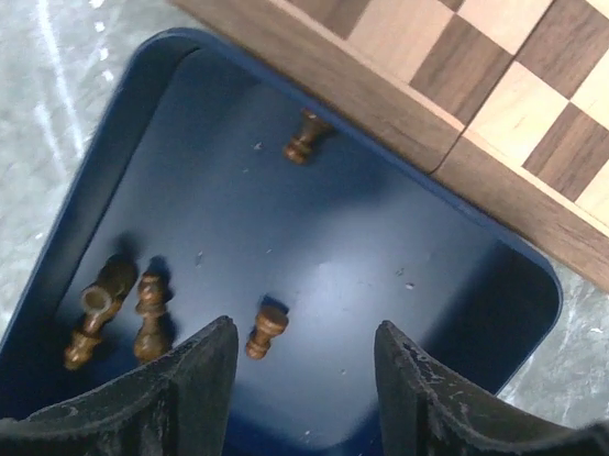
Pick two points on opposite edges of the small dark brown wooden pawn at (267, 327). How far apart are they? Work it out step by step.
Real size: about 3.0 cm
Endpoints: (252, 358), (278, 307)
Size in the image = sqrt((278 - 252)^2 + (358 - 307)^2) = 57 px
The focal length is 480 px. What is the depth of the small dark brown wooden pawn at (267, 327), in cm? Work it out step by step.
Depth = focal length * real size / size in the image = 480 * 3.0 / 57 = 25.3 cm
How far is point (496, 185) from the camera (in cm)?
20.0
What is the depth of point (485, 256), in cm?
23.4
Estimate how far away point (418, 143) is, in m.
0.194
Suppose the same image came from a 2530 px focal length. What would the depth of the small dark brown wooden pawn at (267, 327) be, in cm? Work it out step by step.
Depth = focal length * real size / size in the image = 2530 * 3.0 / 57 = 133.2 cm
